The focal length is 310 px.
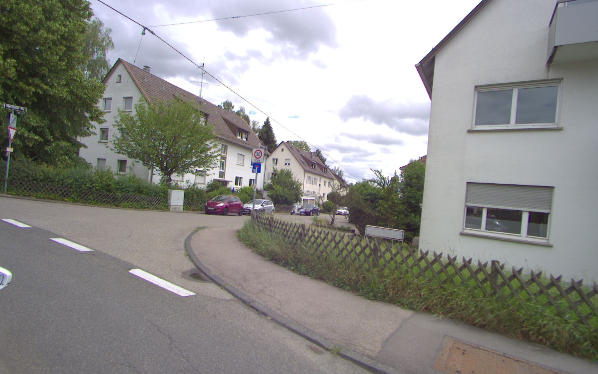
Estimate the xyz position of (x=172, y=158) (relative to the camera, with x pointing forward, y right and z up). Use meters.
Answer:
(21.22, -8.83, 2.44)

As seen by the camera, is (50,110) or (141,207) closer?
(141,207)

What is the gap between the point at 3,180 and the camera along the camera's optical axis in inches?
604

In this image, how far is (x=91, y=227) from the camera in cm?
872

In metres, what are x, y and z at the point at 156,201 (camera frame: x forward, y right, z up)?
(19.68, -9.24, -0.40)

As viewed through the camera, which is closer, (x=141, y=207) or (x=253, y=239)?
(x=253, y=239)

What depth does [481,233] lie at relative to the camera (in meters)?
9.38

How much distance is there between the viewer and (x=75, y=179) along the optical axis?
53.6ft

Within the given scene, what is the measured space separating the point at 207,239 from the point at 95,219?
4.59 meters

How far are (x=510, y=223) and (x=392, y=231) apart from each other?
23.2ft

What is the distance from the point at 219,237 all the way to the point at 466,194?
777 centimetres

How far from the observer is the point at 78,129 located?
20339 mm

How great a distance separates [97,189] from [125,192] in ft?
4.92

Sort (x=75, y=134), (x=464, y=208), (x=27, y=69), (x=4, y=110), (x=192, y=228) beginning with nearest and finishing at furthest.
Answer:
(x=464, y=208)
(x=192, y=228)
(x=4, y=110)
(x=27, y=69)
(x=75, y=134)

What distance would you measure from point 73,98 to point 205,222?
13450 millimetres

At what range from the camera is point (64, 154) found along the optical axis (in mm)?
19266

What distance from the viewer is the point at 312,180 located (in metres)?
62.8

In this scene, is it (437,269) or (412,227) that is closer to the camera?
(437,269)

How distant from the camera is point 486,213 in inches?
369

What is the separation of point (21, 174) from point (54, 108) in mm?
4341

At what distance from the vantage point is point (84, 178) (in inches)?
658

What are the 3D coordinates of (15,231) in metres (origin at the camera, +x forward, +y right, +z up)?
(6.83, -6.33, -0.77)

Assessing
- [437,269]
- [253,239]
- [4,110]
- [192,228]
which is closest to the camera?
[437,269]
